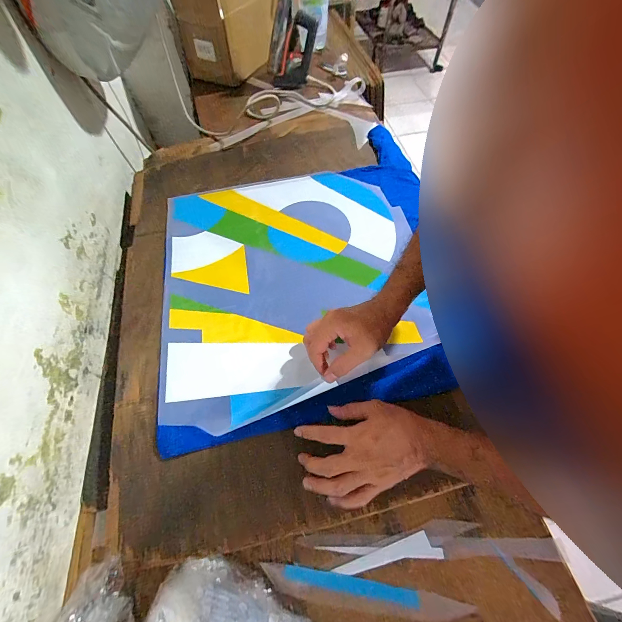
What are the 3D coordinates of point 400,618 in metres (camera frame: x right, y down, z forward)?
(0.101, 0.349, 0.341)

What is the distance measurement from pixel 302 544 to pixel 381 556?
0.324 feet

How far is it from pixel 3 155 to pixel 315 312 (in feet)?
1.572

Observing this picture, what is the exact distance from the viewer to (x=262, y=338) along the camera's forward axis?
487mm

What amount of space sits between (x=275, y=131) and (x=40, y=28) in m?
0.450

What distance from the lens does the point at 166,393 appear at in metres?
0.447

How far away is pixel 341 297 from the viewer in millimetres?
505

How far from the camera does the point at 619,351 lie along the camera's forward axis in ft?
1.172

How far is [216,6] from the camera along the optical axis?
0.764m

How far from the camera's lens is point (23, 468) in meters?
0.352

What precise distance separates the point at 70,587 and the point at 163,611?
0.132m

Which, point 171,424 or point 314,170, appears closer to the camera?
point 171,424

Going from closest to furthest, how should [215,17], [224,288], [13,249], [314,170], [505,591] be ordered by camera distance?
[505,591]
[13,249]
[224,288]
[314,170]
[215,17]

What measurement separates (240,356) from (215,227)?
0.292 m

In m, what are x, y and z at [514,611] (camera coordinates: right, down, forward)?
(0.231, 0.341, 0.342)

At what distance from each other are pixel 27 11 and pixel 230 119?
0.494 metres

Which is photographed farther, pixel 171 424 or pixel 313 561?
pixel 171 424

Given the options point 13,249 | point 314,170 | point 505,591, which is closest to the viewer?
point 505,591

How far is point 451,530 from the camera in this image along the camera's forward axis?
0.382 metres

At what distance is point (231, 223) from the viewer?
24.30 inches

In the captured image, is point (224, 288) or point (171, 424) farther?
point (224, 288)

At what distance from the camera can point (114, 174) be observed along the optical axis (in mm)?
703

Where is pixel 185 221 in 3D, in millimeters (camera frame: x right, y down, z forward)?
(-258, -184, 620)
